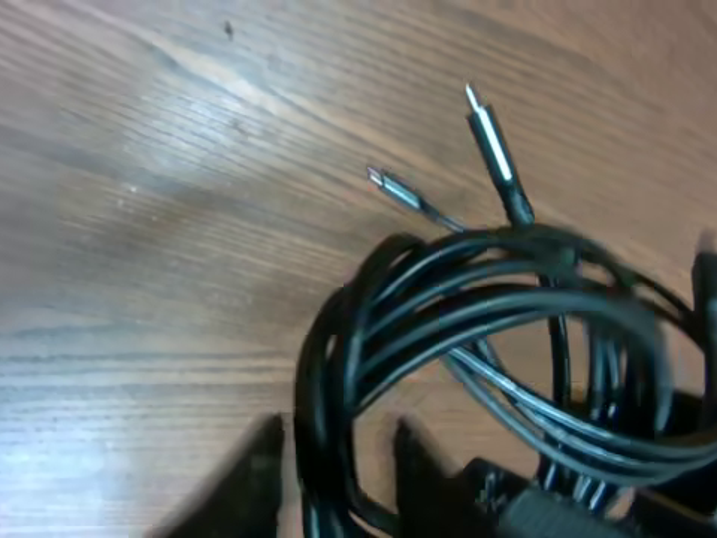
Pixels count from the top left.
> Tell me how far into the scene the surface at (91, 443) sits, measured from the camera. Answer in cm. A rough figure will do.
30 centimetres.
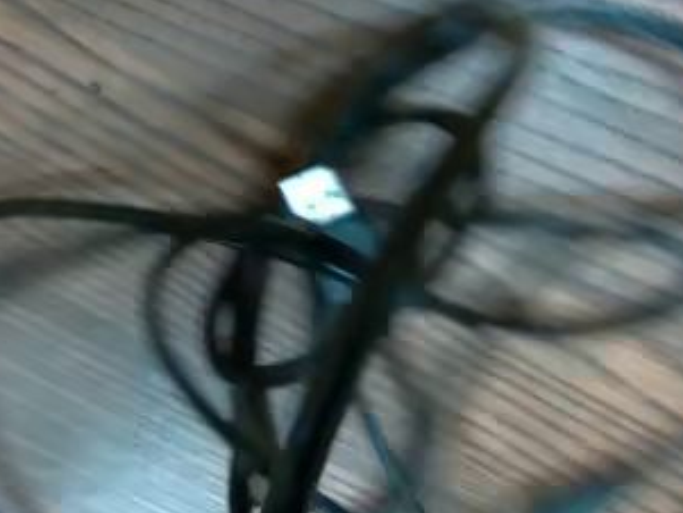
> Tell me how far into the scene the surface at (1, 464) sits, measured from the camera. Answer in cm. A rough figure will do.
23 centimetres.
